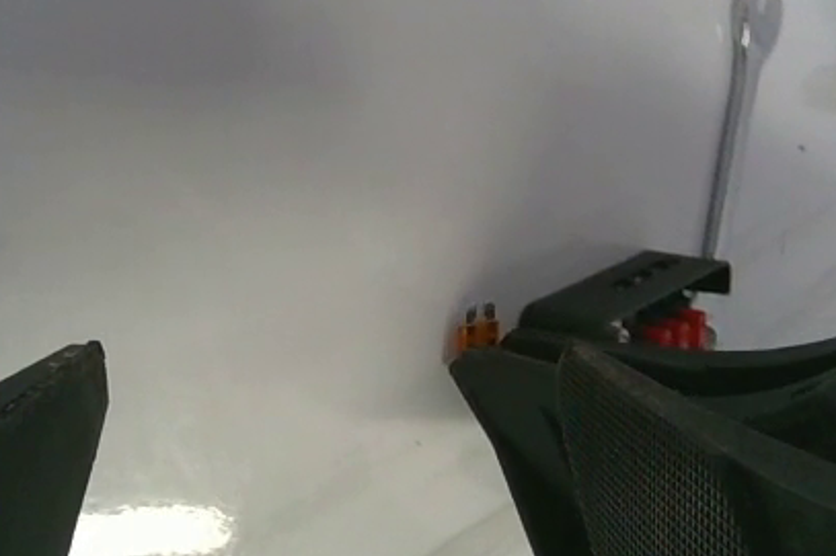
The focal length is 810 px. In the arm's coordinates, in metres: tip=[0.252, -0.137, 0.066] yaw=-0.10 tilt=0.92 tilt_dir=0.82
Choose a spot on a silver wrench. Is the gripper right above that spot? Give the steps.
Silver wrench: pixel (756, 21)
Spot straight below the gripper: (152, 293)
Error right in the image ≈ 0.291 m
Error up in the image ≈ 0.079 m
Image right, in the arm's axes = (cos(yaw), sin(yaw)) = (cos(-0.10), sin(-0.10)) = (0.995, -0.100)
Image up, in the arm's axes = (-sin(yaw), cos(yaw)) = (0.100, 0.995)
Move = error right × image right + error up × image up = 0.291 × (0.995, -0.100) + 0.079 × (0.100, 0.995) = (0.297, 0.050) m
Target = tip + move = (0.252, -0.137) + (0.297, 0.050) = (0.549, -0.087) m
Distance to move = √(0.297² + 0.050²) = 0.301 m
Lined up (within 0.02 m)? 0.301 ≥ 0.02, so no
